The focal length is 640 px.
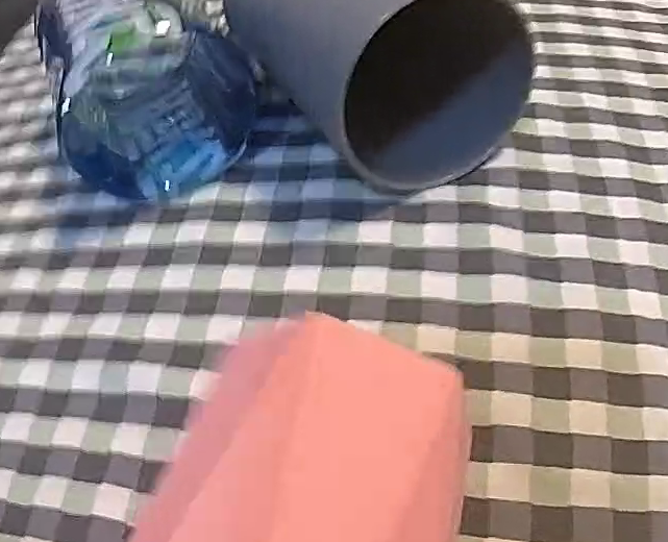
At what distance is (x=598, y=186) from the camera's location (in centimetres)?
20.2

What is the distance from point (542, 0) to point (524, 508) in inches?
9.58

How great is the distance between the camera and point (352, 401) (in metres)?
0.11

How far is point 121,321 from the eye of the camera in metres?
0.19

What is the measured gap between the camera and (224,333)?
0.608ft

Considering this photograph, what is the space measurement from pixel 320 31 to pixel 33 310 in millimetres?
131

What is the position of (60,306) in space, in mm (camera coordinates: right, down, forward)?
(-91, 10, 203)

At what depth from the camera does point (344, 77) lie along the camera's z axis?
0.545ft

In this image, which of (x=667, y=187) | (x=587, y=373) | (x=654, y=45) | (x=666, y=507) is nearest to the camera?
(x=666, y=507)

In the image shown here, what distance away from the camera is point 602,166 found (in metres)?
0.21

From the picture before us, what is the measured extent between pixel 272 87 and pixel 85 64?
0.313 ft

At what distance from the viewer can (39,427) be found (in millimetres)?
173

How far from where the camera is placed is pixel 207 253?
206mm

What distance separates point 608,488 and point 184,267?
0.14 m

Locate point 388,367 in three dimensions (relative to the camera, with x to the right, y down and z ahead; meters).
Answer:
(0.010, 0.017, 0.116)

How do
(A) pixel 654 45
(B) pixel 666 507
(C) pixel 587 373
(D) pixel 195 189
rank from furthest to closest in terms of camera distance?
(A) pixel 654 45 → (D) pixel 195 189 → (C) pixel 587 373 → (B) pixel 666 507

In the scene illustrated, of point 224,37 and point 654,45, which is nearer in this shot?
point 224,37

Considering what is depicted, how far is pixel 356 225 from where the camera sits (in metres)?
0.20

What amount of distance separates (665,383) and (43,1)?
26.2 centimetres

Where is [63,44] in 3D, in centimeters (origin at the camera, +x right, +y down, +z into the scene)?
(-8.8, -8.2, 19.8)

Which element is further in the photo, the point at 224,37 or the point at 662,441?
the point at 224,37

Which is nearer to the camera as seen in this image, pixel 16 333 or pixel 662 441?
pixel 662 441

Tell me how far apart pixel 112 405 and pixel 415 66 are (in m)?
0.16
